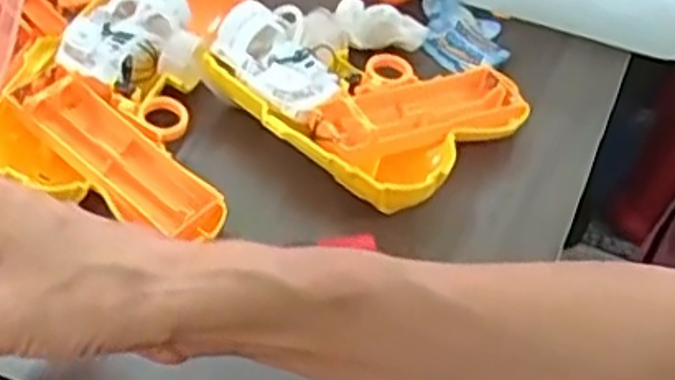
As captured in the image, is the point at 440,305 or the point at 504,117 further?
the point at 504,117

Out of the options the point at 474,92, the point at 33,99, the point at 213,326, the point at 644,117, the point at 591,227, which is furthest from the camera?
the point at 591,227

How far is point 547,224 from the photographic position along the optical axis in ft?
1.554

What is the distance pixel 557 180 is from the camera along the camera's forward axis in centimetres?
48.4

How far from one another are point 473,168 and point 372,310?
184 mm

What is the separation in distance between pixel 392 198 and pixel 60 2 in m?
0.243

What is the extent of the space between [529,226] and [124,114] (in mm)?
208

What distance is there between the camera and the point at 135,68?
47.7cm

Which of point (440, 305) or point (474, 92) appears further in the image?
point (474, 92)

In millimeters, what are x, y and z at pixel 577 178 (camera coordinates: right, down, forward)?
(125, -6, 485)

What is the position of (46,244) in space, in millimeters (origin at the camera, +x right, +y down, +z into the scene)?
(-93, 17, 300)

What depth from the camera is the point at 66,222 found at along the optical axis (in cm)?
30.7

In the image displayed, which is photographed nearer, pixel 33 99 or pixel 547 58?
pixel 33 99

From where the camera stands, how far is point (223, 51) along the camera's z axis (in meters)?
0.473

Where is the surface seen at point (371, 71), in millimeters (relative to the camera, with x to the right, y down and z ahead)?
(17, -61, 479)

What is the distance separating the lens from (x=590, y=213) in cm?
129.3

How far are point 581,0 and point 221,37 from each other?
19.9cm

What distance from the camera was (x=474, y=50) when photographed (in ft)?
1.750

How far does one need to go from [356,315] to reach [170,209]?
157 mm

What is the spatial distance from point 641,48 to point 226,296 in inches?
13.20

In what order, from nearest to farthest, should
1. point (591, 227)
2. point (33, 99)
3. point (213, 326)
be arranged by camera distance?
point (213, 326) < point (33, 99) < point (591, 227)

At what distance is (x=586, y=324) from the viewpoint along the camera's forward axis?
315mm

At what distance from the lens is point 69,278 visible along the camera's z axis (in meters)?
0.293
